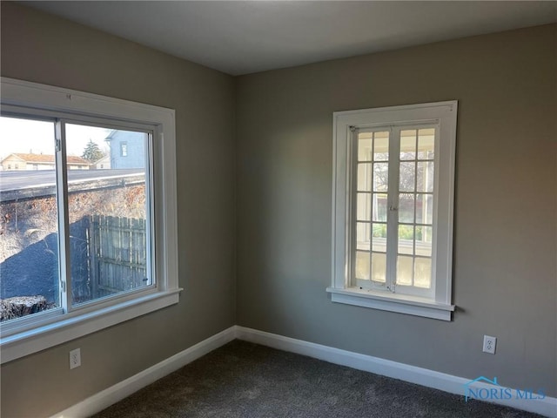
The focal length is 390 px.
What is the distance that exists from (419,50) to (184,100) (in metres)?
1.78

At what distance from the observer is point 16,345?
207 centimetres

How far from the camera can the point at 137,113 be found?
105 inches

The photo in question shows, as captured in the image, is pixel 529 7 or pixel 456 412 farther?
pixel 456 412

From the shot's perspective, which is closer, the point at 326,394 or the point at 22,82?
the point at 22,82

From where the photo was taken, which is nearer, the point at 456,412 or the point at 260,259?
the point at 456,412

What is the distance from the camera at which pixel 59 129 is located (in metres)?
2.31

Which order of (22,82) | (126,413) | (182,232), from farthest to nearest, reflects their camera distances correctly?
(182,232)
(126,413)
(22,82)

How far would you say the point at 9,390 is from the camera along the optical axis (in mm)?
2072

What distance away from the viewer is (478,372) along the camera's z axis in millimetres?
2656

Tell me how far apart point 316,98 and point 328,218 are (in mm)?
970

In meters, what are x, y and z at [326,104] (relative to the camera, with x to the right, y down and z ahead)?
(0.39, -0.83, 3.11)

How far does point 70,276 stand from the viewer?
2404mm

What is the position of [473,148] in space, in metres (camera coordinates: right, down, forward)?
(1.30, -0.40, 2.59)

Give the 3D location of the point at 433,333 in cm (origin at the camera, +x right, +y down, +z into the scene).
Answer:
(111, 89, 279)

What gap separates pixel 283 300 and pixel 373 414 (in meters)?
1.21

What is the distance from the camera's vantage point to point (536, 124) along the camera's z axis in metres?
2.41

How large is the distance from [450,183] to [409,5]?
117cm

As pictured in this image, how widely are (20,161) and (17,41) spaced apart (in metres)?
0.63

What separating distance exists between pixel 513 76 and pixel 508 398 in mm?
2084

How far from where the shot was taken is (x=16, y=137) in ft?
6.99

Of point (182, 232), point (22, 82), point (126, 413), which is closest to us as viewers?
point (22, 82)

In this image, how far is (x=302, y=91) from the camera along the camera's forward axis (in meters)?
3.21
